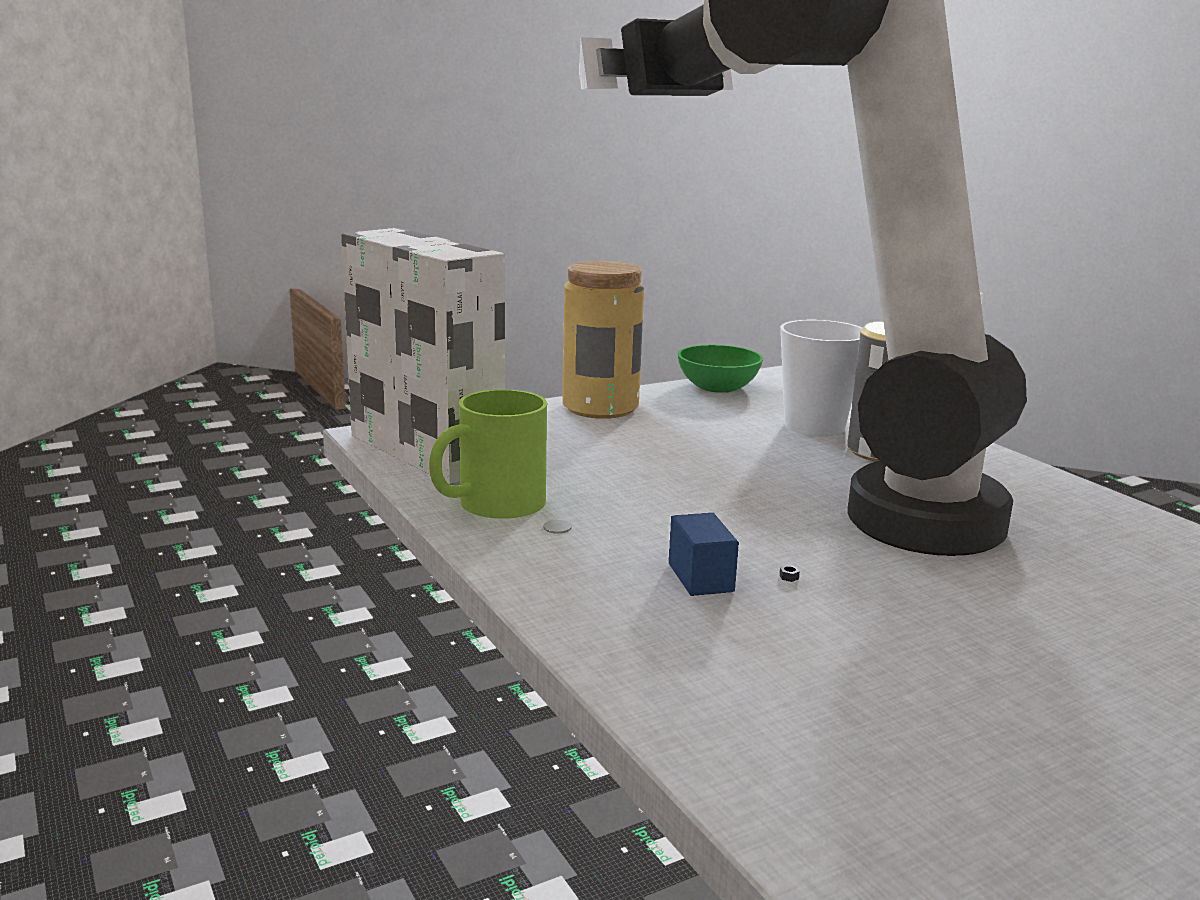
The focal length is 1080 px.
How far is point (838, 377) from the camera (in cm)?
105.9
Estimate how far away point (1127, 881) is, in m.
0.508
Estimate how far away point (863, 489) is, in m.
0.866
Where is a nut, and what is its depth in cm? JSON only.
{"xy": [789, 573], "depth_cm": 78.4}
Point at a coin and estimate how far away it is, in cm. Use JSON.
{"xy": [557, 526], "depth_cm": 85.9}
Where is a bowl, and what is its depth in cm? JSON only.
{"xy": [719, 374], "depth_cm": 118.4}
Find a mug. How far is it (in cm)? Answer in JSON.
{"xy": [497, 454], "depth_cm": 85.6}
